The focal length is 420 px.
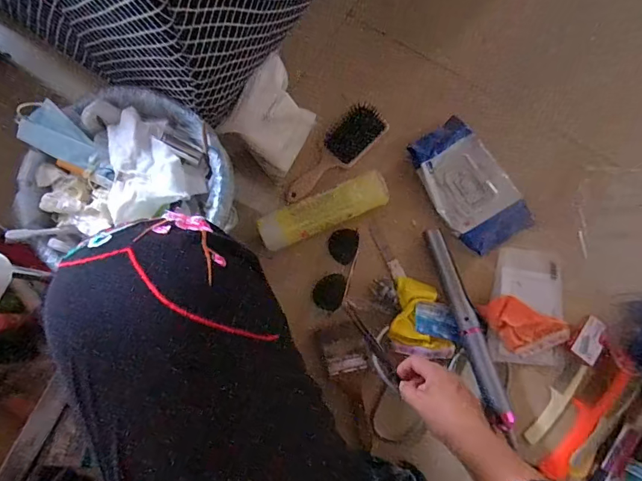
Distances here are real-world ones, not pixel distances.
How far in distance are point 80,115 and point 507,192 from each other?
2.042ft

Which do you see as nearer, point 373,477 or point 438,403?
point 438,403

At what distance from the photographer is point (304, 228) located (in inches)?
25.51

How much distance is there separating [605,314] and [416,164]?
37.1 centimetres

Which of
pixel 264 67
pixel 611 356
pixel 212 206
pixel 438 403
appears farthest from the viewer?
pixel 611 356

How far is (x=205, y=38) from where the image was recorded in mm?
394

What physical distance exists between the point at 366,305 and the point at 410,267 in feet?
0.33

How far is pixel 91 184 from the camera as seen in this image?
0.47m

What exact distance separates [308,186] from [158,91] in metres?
0.29

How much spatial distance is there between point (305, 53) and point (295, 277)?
392 mm

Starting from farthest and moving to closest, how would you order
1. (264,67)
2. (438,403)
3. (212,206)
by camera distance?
(264,67) > (438,403) > (212,206)

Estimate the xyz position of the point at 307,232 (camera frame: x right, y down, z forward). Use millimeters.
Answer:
(-23, -12, 651)

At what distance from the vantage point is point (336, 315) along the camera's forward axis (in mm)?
654

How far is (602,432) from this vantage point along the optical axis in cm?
64.8

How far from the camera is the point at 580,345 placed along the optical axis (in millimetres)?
653

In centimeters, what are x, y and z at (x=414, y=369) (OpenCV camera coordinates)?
(12.3, 17.1, 56.8)

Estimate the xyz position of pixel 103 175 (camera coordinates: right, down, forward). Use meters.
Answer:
(-0.253, -0.076, 0.471)

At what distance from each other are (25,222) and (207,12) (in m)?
0.31

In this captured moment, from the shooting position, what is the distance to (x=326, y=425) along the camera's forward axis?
623 mm

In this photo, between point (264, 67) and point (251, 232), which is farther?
point (251, 232)

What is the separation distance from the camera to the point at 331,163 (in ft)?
2.34

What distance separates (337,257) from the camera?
67.5 centimetres

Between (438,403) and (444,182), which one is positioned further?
(444,182)
